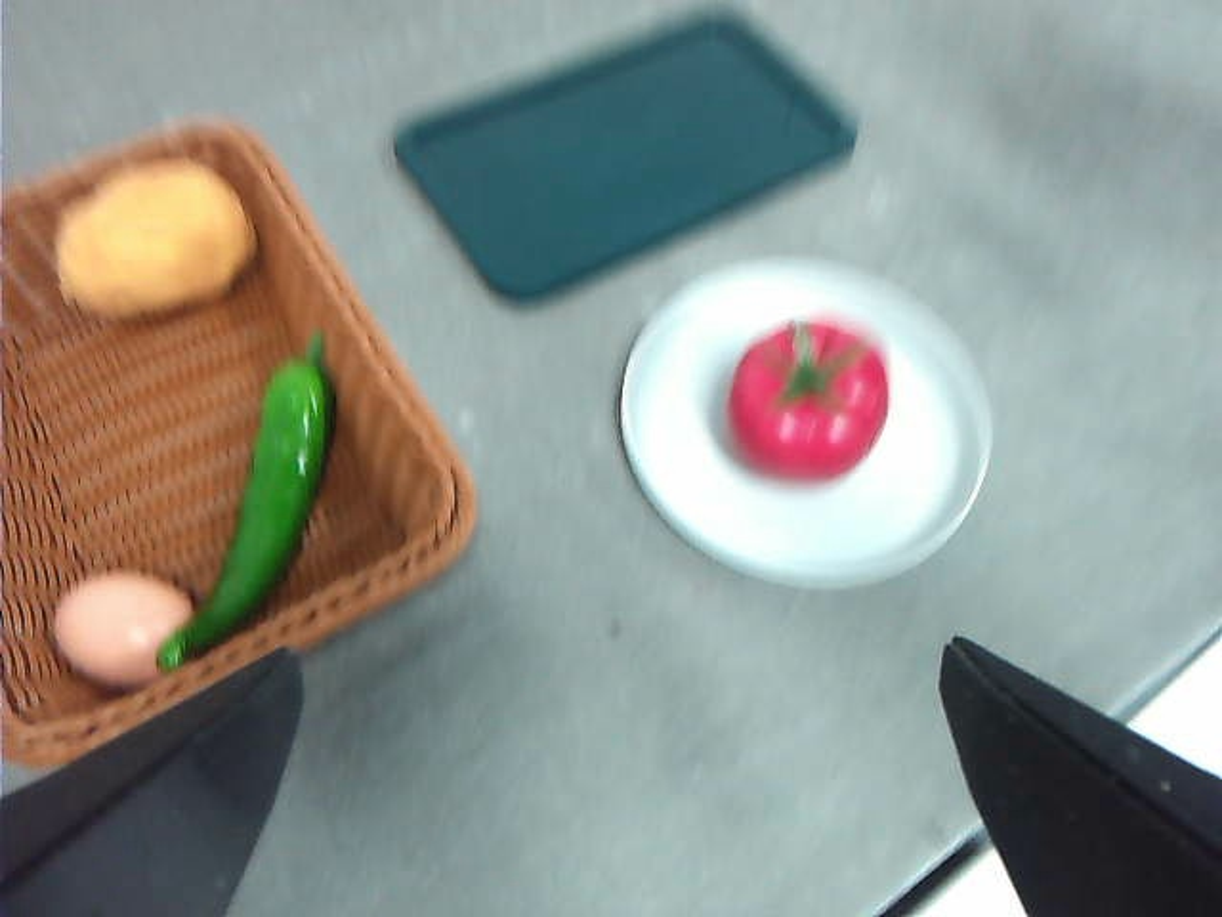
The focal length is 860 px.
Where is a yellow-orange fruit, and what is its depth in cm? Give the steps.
Location: (159, 232)
Edges: (138, 165), (167, 311)
Span in pixels = √((167 − 138)² + (311 − 165)²) = 149 px
True span ≈ 7.3 cm
Depth = focal length × true span / span in pixels = 860 × 7.3 / 149 = 42.1 cm
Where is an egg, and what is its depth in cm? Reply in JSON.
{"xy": [117, 627], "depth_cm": 34.4}
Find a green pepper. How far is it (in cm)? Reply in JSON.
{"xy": [277, 490], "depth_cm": 38.7}
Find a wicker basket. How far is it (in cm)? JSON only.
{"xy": [411, 478], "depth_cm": 38.7}
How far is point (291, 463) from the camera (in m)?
0.39
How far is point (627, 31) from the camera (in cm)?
61.3
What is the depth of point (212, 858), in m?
0.10
